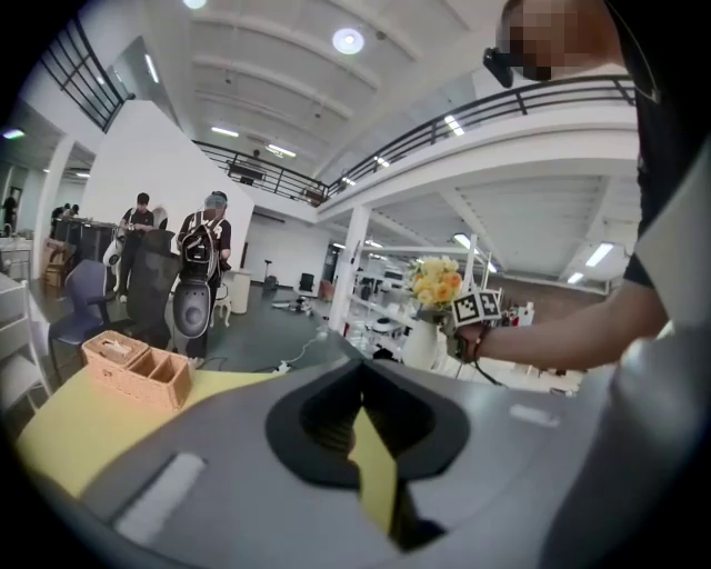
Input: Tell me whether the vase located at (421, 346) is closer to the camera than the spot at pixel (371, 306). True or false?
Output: True.
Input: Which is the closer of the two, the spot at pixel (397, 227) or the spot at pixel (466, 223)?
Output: The spot at pixel (466, 223).
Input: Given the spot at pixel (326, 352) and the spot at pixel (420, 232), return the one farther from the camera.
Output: The spot at pixel (420, 232).
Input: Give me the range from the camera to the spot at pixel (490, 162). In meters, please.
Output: 1.14 metres.
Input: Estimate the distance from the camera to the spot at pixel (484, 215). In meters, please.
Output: 2.44 metres.
